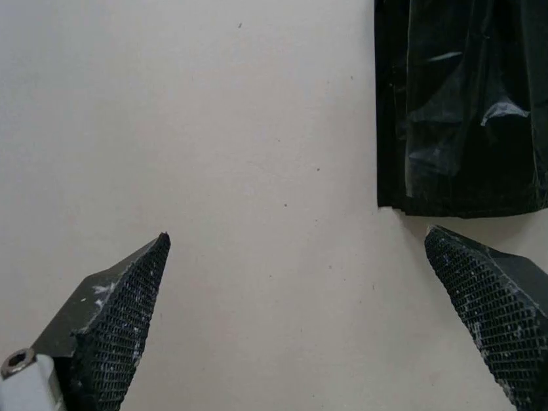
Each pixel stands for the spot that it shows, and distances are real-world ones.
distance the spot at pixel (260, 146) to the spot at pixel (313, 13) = 18.6 cm
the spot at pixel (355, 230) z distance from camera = 57.2 cm
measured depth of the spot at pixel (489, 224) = 55.3 cm
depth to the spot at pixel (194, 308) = 61.0 cm
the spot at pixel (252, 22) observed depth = 53.9 cm
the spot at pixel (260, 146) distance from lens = 56.3 cm
